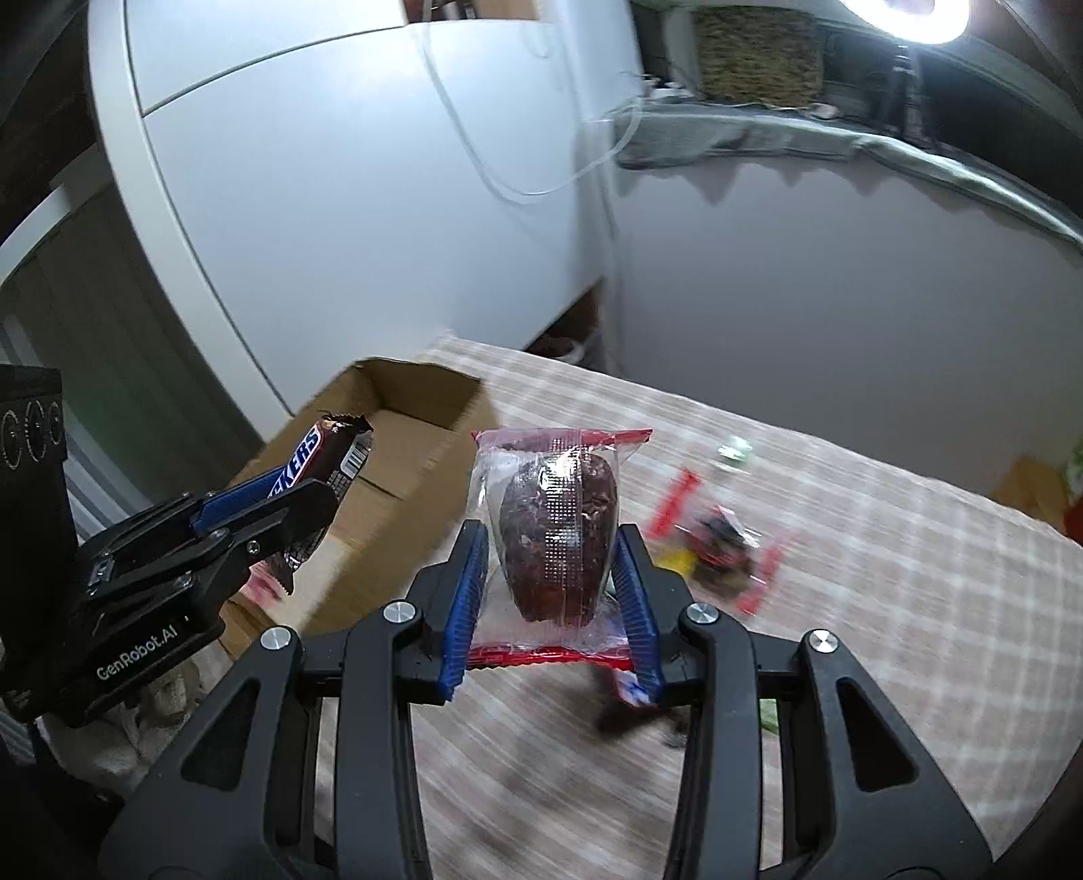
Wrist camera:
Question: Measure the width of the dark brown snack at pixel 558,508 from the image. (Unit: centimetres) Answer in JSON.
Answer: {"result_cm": 3.0}

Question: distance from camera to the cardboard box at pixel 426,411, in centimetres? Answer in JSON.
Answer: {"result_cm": 36.2}

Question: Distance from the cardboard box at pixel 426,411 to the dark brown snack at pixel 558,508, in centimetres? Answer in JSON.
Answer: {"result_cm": 28.2}

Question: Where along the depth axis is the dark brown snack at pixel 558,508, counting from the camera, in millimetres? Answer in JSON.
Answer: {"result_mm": 104}

